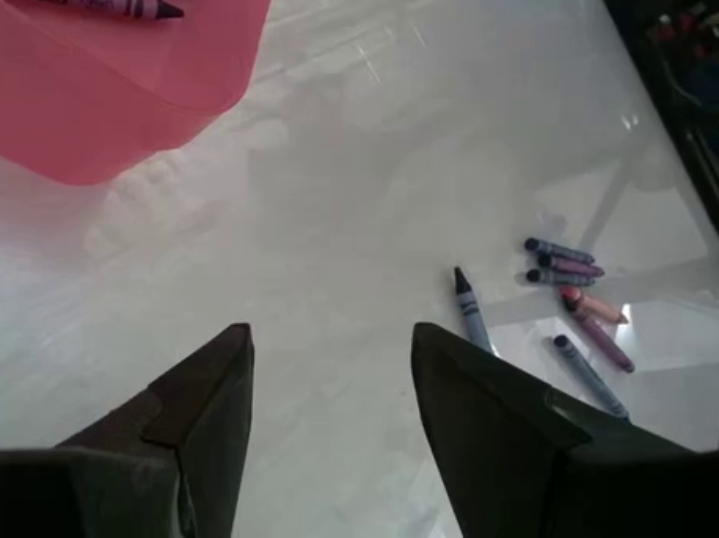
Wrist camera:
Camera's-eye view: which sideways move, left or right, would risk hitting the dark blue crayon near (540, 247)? Right.
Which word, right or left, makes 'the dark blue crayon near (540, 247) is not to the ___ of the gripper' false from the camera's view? Right.
